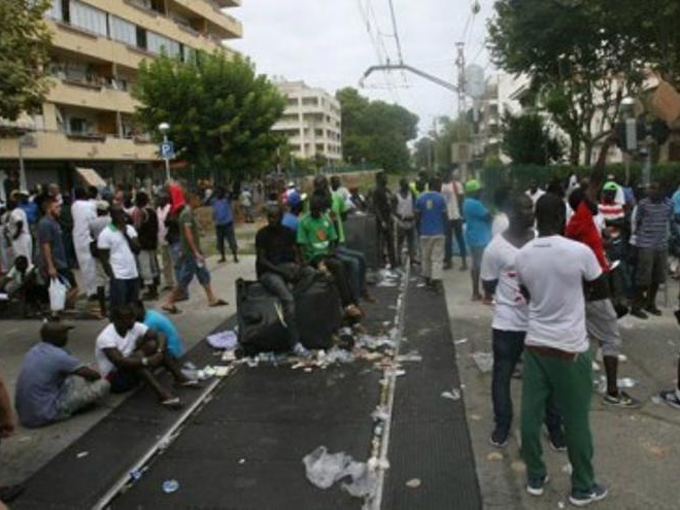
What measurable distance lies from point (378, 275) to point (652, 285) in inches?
199

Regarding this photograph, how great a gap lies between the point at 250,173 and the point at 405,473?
2869 centimetres

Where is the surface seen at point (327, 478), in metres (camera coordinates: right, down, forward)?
(-0.09, 1.55, 4.86)

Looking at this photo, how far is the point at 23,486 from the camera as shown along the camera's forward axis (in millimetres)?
4982

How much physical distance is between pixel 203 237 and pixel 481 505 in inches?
762

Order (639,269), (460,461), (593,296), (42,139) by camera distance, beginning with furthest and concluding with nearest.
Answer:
(42,139)
(639,269)
(460,461)
(593,296)

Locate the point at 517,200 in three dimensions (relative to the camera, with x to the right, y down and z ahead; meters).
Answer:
(1.35, -0.42, 5.29)

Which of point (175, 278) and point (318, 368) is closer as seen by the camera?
point (318, 368)

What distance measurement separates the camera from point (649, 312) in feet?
30.5

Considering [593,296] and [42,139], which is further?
[42,139]

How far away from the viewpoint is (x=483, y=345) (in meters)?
8.21

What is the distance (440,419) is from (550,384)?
1.81 meters

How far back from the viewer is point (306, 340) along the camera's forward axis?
316 inches

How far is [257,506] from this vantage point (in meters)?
4.55

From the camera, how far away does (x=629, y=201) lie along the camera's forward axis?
40.2ft

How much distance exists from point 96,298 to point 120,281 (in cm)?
269

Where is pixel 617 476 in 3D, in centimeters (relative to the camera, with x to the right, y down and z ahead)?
(187, 149, 465)

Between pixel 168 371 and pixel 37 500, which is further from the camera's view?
pixel 168 371

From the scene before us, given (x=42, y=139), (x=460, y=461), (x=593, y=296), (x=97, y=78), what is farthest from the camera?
(x=97, y=78)

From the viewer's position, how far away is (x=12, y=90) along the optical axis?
9158 millimetres

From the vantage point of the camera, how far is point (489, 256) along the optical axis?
5.35 meters

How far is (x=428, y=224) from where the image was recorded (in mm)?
11467

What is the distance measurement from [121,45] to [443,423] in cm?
3619
